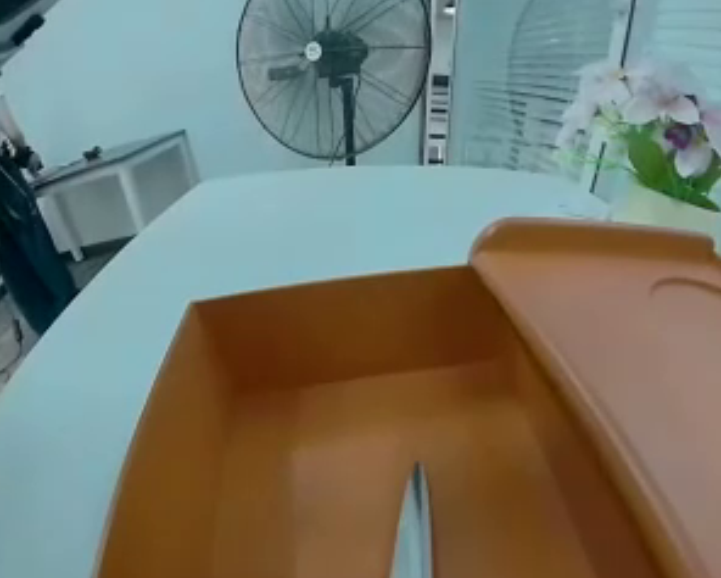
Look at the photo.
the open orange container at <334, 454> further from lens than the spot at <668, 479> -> Yes
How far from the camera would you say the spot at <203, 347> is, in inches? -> 5.8 in
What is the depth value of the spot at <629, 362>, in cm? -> 9.1 cm
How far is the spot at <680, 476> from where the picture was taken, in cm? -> 5.7 cm
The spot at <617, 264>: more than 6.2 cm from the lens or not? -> Yes
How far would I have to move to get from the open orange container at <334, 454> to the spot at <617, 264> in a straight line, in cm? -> 14.7 cm
